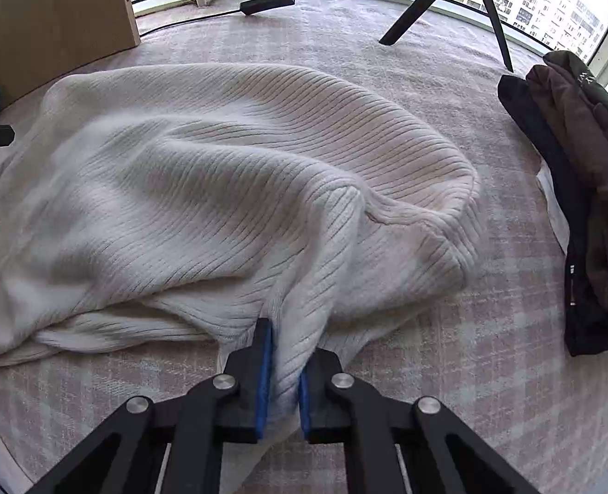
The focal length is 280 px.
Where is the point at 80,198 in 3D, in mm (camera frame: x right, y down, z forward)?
(-146, -33, 141)

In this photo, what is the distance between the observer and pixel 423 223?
12.0 cm

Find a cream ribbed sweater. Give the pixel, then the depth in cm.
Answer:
[213, 185], 13.2 cm

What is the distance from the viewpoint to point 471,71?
0.260 m

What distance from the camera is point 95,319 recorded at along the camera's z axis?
12.9cm

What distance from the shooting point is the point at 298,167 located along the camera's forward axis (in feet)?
0.400

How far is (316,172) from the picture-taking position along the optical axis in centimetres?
12.0

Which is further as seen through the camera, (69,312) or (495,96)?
(495,96)

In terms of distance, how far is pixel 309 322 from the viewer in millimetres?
99

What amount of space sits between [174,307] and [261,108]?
5.10 inches

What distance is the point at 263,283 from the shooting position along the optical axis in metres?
0.129

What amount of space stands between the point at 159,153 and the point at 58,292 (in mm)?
114

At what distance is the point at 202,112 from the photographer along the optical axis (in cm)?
16.4

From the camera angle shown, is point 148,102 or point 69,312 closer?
point 69,312

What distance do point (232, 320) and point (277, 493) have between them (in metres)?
0.108

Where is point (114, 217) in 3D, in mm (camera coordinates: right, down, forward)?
(-110, -18, 138)

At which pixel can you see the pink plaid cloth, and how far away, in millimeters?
(466,360), 148 millimeters

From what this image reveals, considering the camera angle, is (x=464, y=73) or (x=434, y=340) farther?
(x=464, y=73)

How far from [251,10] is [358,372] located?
1.398 feet
